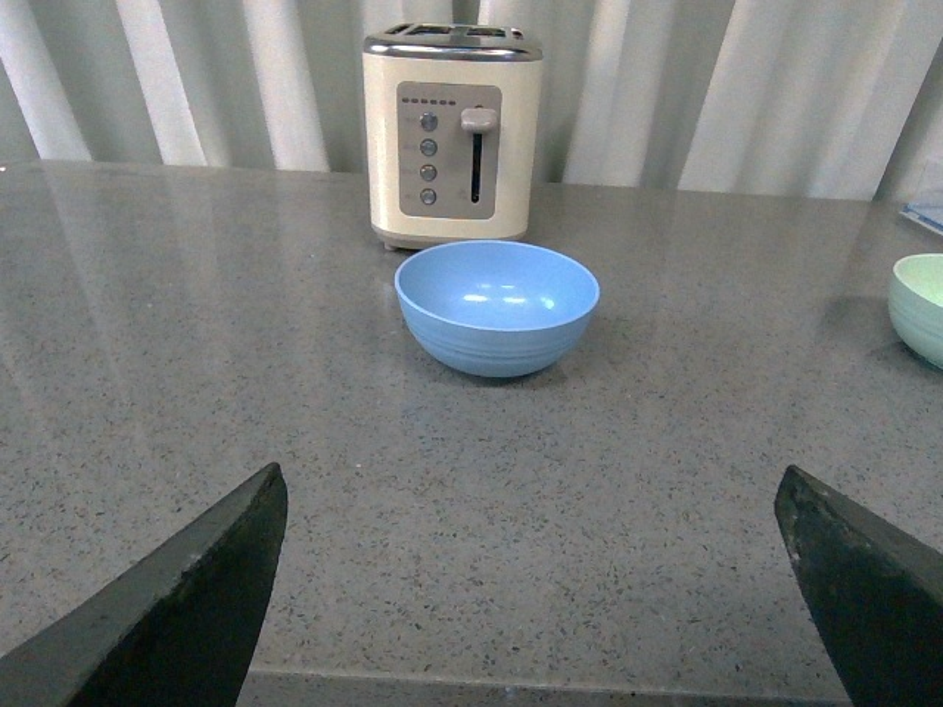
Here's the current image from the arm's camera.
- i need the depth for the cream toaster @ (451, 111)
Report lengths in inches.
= 18.6
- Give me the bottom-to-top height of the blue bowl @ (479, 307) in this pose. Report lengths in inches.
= 2.2
